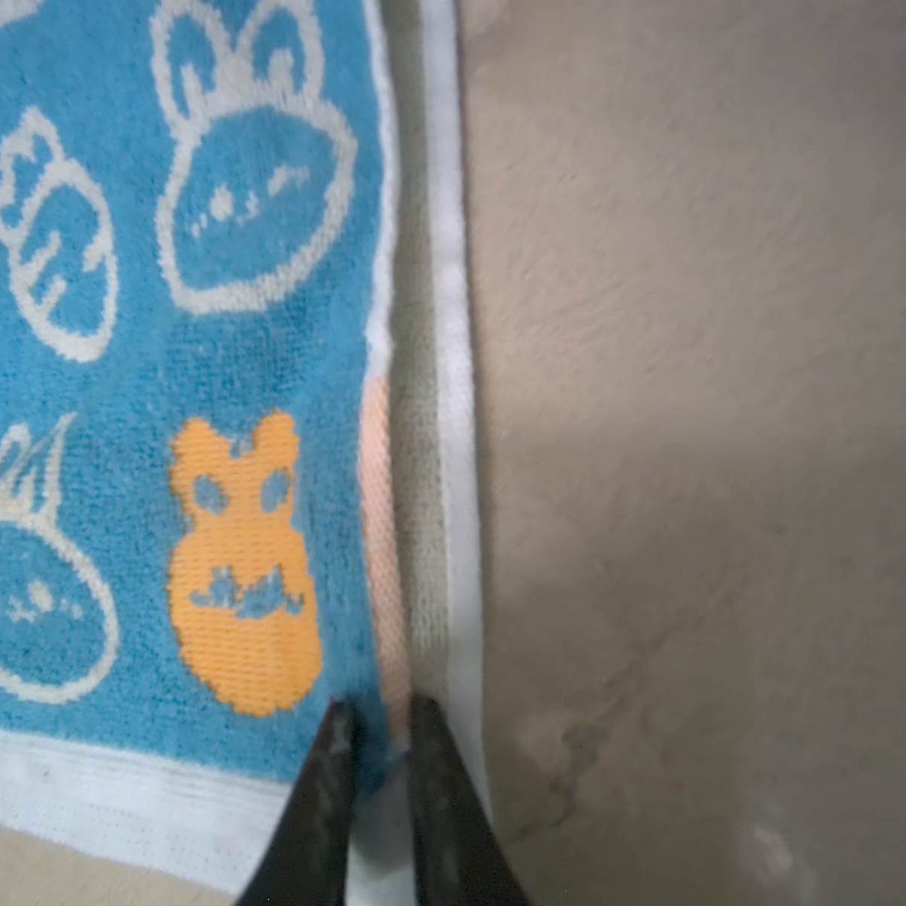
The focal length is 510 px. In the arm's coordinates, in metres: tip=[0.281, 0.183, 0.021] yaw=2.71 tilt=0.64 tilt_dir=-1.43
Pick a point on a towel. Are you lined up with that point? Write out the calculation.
Towel: at (43, 353)
Going straight down, the gripper lands at: (378, 737)
Error right in the image: about -0.086 m
Error up in the image: about 0.073 m
Image right, in the arm's axes = (cos(yaw), sin(yaw)) = (cos(2.71), sin(2.71)) = (-0.908, 0.418)
Image up, in the arm's axes = (-sin(yaw), cos(yaw)) = (-0.418, -0.908)
Move = error right * image right + error up * image up = -0.086 * (-0.908, 0.418) + 0.073 * (-0.418, -0.908) = (0.048, -0.102) m
New position = tip + move = (0.281, 0.183) + (0.048, -0.102) = (0.329, 0.081) m
Distance to move = sqrt(0.048^2 + (-0.102)^2) = 0.113 m
Lined up (within 0.02 m)? 0.113 >= 0.02, so no
